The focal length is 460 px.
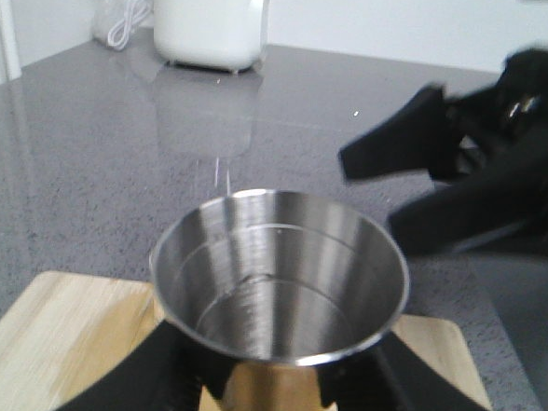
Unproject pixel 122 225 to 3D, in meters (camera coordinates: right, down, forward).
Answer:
(-0.130, 0.017, 0.395)

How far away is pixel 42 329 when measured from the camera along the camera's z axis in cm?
26.4

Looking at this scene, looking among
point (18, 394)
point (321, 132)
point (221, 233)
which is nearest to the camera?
point (221, 233)

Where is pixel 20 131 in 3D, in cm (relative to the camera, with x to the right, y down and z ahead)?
(-29.5, -8.6, 53.6)

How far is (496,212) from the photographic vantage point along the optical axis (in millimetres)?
195

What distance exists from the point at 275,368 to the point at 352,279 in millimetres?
38

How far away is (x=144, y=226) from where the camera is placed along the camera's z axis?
15.67 inches

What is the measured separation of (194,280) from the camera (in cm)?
10.3

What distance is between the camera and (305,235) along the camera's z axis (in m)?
0.111

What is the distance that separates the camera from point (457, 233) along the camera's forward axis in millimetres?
198

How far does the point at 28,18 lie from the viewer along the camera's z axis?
75.1cm

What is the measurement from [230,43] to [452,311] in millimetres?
648

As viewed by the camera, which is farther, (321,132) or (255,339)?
(321,132)

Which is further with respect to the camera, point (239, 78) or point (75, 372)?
point (239, 78)

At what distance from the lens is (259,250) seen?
111mm

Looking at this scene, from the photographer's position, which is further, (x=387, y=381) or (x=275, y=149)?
(x=275, y=149)

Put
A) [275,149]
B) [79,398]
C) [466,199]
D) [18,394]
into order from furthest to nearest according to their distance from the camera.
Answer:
[275,149], [18,394], [466,199], [79,398]

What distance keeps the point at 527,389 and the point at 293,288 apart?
0.821 ft

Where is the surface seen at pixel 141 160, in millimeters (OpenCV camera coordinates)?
(-147, -50, 510)

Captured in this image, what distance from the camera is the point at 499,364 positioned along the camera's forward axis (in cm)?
30.5

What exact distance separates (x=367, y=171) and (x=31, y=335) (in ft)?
0.701

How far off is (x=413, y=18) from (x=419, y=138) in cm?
101.1

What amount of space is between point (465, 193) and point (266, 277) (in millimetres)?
114
